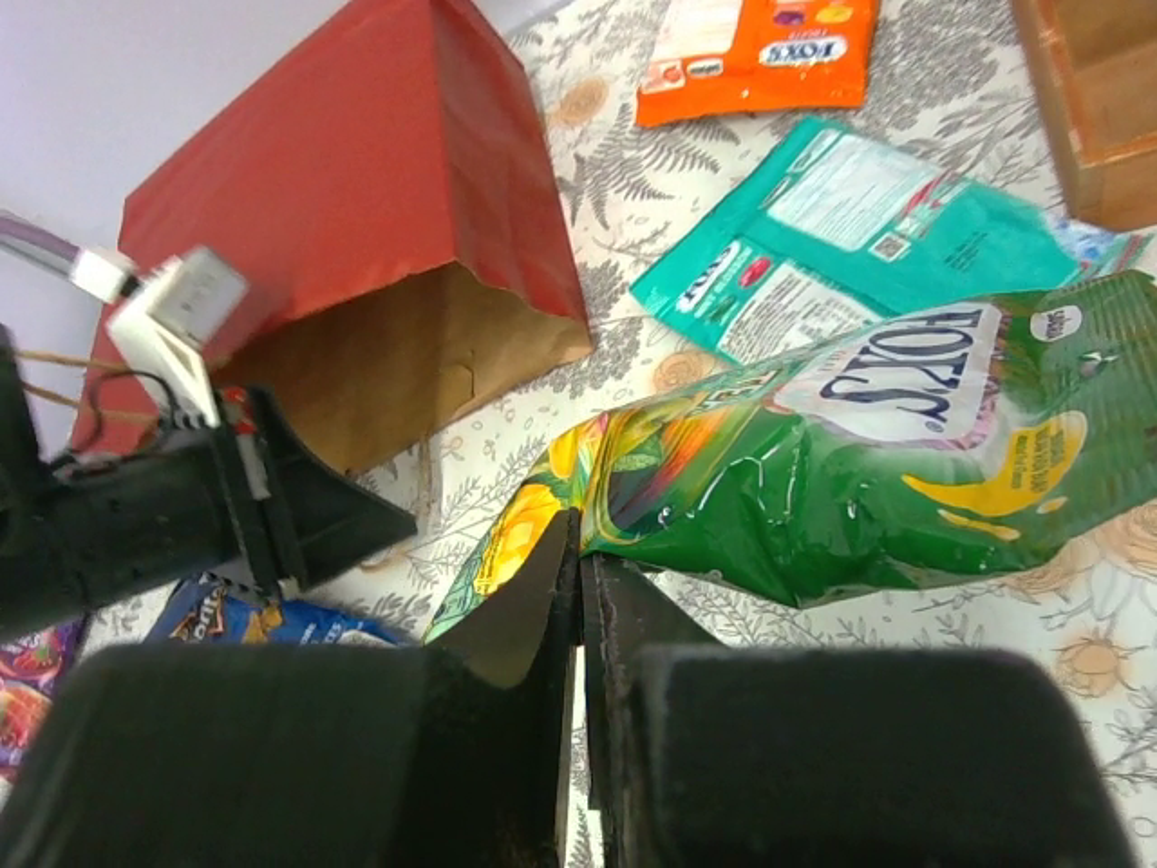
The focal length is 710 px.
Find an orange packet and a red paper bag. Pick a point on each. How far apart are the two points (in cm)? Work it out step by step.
Orange packet: at (729, 55), depth: about 39.6 cm
Red paper bag: at (375, 181), depth: about 35.2 cm
Offset in the image plane: about 20.6 cm
Depth offset = 39.6 - 35.2 = 4.4 cm
Straight-line distance = sqrt(offset in the image plane^2 + depth offset^2) = sqrt(20.6^2 + 4.4^2) = 21.1 cm
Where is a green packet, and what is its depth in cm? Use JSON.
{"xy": [933, 447], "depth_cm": 10.3}
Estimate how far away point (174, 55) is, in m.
0.599
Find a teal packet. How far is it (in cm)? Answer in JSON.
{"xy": [845, 234], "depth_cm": 31.8}
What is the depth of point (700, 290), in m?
0.355
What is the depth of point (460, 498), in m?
0.415
